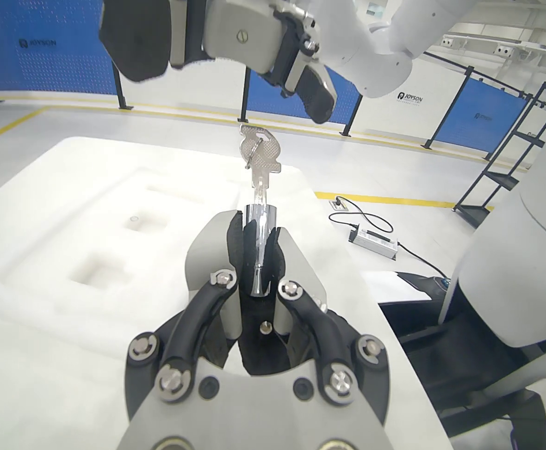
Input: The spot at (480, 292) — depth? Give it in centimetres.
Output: 36.1
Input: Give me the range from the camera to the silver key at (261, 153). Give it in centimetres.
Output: 13.2
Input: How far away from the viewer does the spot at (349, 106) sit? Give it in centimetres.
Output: 301.4
